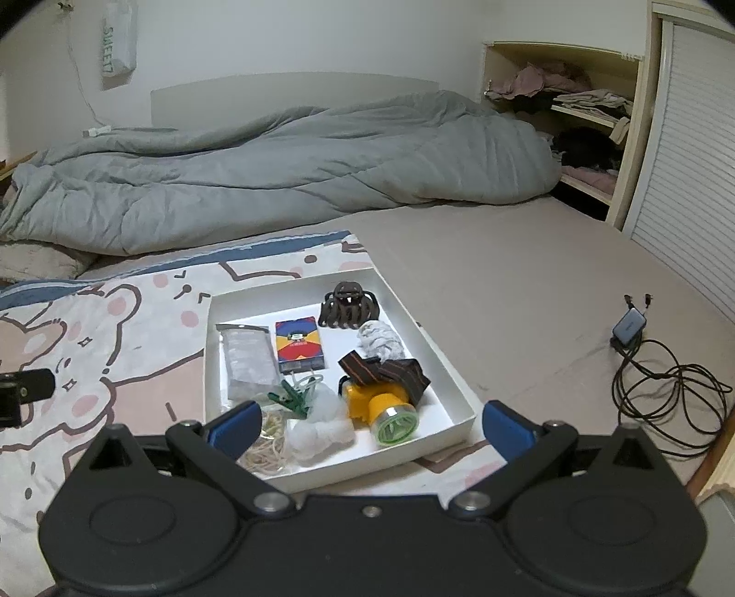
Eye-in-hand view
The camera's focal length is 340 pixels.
> Measure how far pixel (470, 183) and the white tray at (453, 388) are from each other. In inches, please. Just the number.
30.3
> What depth does the camera see the grey scrunchie at (381, 342) at? In inches, please. Just the number.
16.8
> Is the colourful card box at (300, 345) or is the green clip at (292, 397) the farther one from the camera?
colourful card box
> What's the depth of the striped strap at (404, 374) in this frame? In inches, please. Just the number.
14.4
